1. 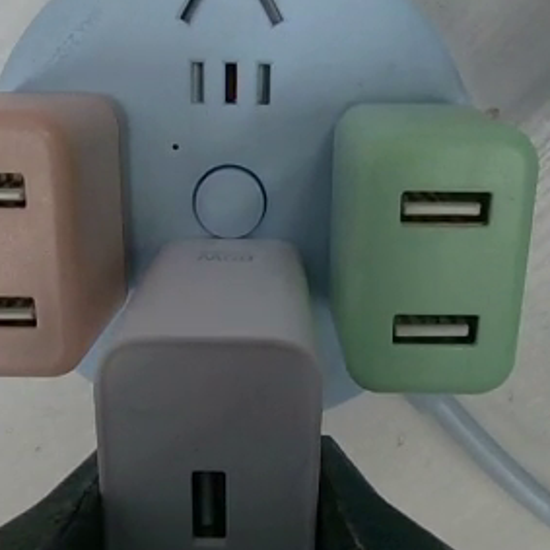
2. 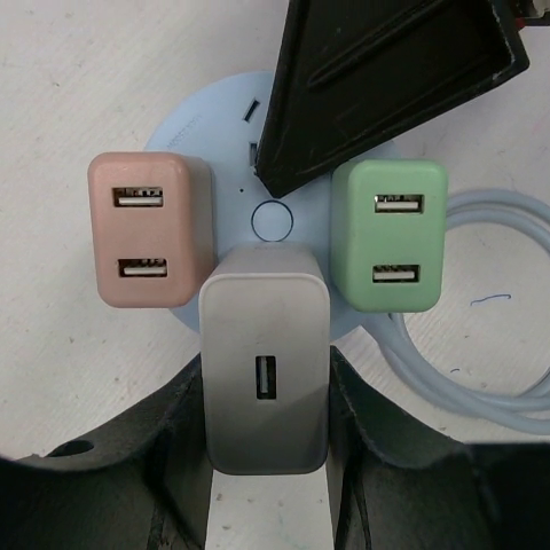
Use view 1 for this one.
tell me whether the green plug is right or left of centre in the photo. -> right
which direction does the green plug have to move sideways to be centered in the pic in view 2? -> left
